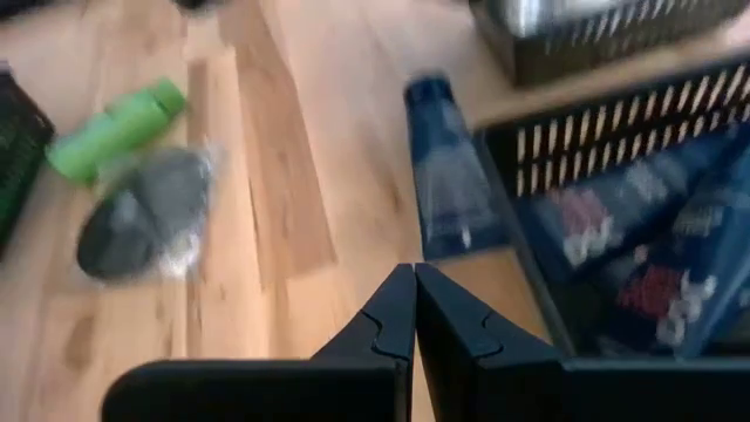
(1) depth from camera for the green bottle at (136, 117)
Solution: about 0.270 meters
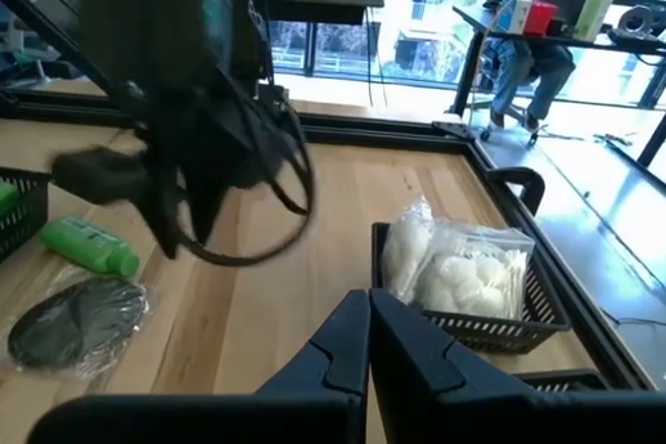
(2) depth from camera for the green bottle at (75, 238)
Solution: about 0.381 meters
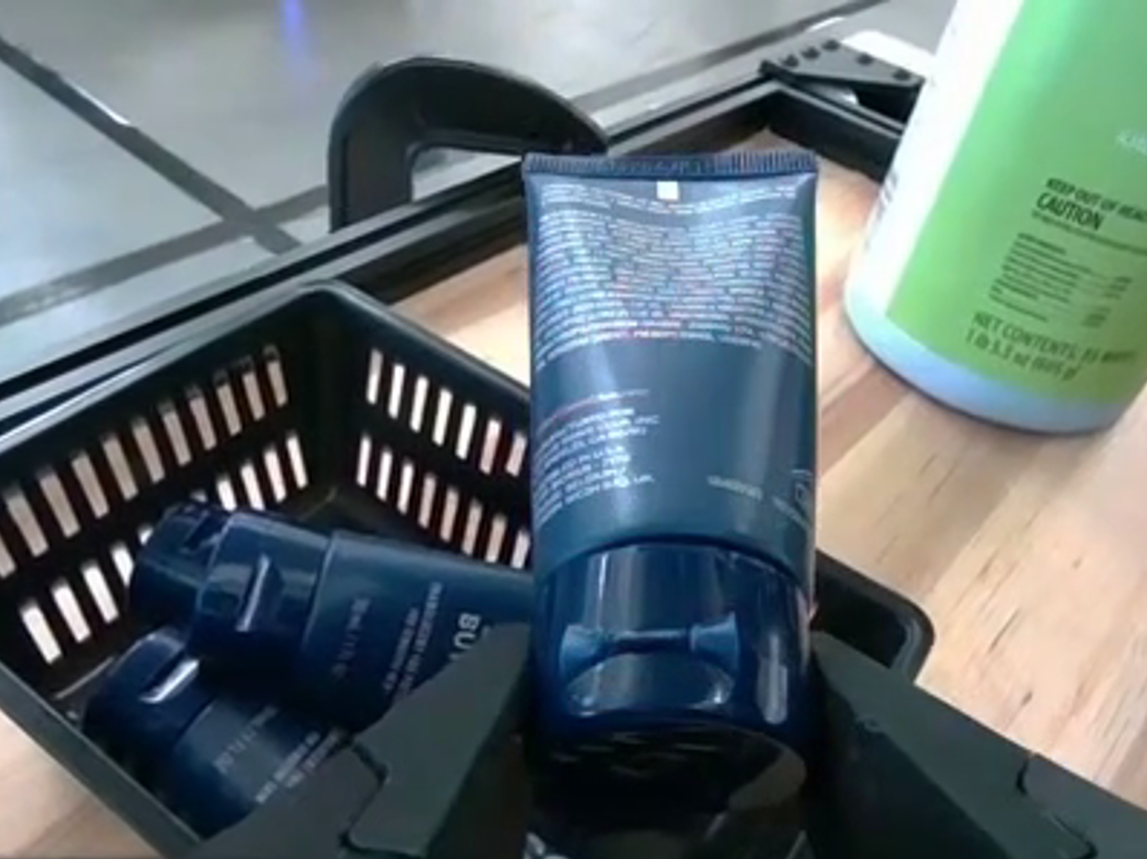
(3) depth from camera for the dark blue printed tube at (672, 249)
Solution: about 0.104 meters
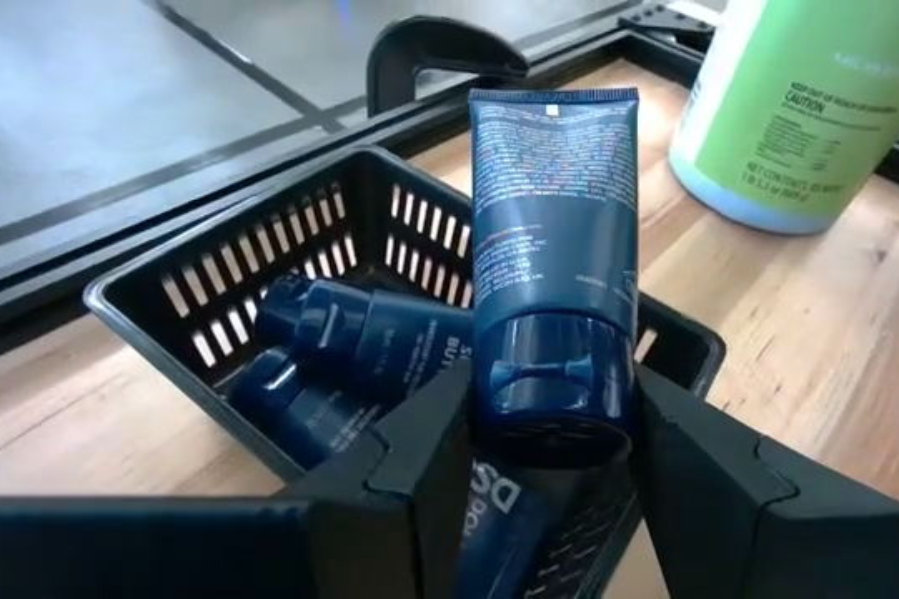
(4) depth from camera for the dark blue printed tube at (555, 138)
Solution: about 0.104 meters
